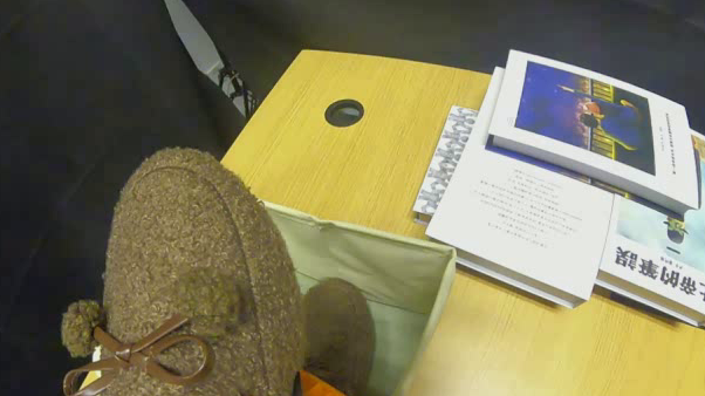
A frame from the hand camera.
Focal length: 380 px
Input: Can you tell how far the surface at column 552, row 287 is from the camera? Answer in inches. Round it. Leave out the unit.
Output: 12
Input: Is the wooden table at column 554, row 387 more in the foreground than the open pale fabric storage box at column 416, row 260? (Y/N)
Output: N.
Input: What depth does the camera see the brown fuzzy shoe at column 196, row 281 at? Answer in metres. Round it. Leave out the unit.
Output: 0.11
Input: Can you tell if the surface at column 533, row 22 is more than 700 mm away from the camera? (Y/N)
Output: N.
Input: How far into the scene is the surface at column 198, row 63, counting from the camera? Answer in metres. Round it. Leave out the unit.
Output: 0.89
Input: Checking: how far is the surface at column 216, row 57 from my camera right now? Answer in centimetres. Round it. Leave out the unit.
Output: 91
